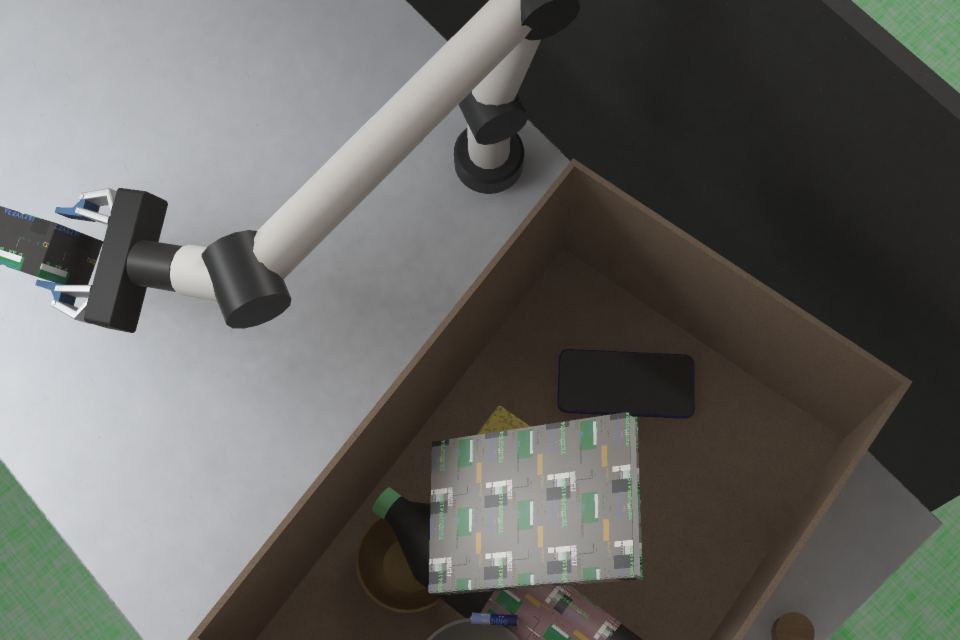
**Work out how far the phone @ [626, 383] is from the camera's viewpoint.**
4.7 ft

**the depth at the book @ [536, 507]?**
3.9 ft

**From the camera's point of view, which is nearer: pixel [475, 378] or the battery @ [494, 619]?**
the battery @ [494, 619]

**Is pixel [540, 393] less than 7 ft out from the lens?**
yes

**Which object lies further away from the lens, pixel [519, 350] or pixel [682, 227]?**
pixel [682, 227]

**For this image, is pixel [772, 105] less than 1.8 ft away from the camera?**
no

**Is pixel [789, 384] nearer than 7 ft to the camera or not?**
yes

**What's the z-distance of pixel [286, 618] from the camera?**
4.5 ft

